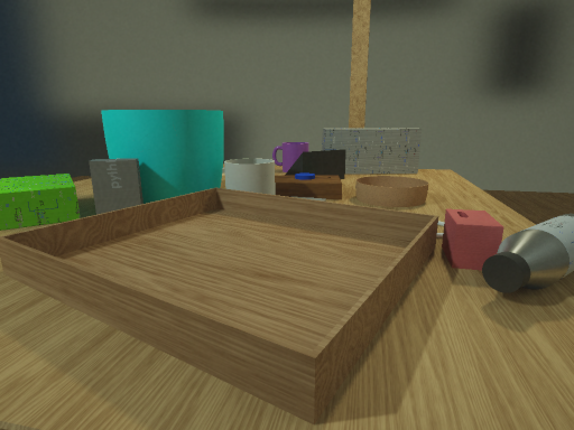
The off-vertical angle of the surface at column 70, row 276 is 0°.
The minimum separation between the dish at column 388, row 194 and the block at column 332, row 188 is 2.5 centimetres.
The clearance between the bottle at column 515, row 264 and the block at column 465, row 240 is 0.5 centimetres.
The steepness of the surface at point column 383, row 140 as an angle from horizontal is 90°.
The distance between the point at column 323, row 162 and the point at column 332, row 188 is 19.5 centimetres.
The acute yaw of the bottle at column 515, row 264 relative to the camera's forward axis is 54°.
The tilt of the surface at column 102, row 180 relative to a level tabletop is 90°.
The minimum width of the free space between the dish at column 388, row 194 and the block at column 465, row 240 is 18.8 centimetres.
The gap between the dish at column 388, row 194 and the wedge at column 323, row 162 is 15.8 centimetres.
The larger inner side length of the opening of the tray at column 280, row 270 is 32.4 centimetres.
